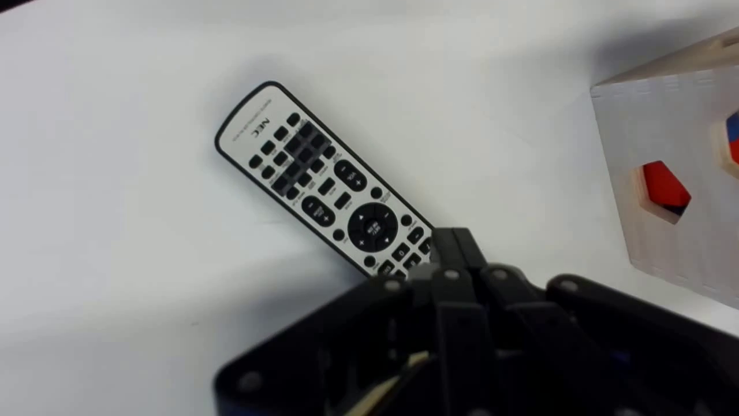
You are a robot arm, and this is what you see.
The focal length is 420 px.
Along the viewing direction, how far away is the grey remote at pixel 323,185 in millimeters? -> About 238 mm.
Depth to point 180,154, please. In millimeters, please. -> About 243 mm.
What's the range from the camera to point 319,155 in millimeters? -> About 236 mm.
Depth check: which is nearer the camera, point 330,133 or point 584,26? -> Point 330,133.
